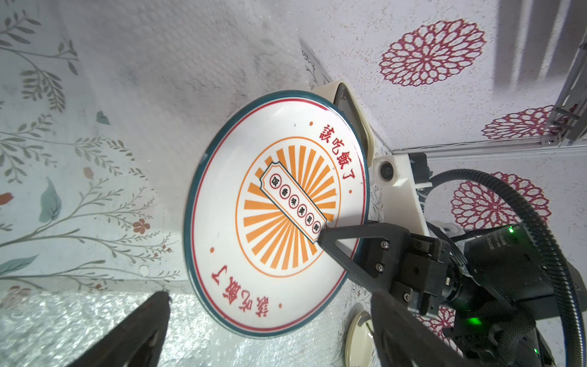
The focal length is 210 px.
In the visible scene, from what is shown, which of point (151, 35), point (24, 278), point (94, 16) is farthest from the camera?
point (151, 35)

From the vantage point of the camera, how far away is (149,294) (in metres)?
0.198

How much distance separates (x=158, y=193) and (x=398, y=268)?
24.3 cm

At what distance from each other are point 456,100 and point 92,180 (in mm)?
719

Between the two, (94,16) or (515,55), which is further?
(515,55)

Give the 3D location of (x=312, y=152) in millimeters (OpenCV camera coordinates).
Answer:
(15, -25, 186)

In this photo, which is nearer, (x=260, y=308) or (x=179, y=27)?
(x=260, y=308)

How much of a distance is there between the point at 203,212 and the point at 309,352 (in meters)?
0.395

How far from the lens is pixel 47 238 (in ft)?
0.484

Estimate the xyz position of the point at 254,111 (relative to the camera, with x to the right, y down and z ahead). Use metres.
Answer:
(-0.027, -0.045, 0.140)

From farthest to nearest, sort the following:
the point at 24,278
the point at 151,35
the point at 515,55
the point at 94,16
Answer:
the point at 515,55
the point at 151,35
the point at 94,16
the point at 24,278

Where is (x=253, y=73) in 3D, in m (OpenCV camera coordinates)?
(-0.058, -0.146, 0.296)

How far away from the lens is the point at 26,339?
139mm

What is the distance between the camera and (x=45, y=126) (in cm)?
14.6

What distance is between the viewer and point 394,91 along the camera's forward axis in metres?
0.551

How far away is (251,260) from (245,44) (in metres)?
0.268

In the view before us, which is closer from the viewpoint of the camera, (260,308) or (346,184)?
(260,308)

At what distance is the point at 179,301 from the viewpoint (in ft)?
0.720

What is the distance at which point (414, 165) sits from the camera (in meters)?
0.235

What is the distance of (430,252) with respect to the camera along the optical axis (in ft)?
0.651

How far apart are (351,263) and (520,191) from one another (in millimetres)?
803

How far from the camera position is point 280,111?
0.155m

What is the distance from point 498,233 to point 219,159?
0.868 ft
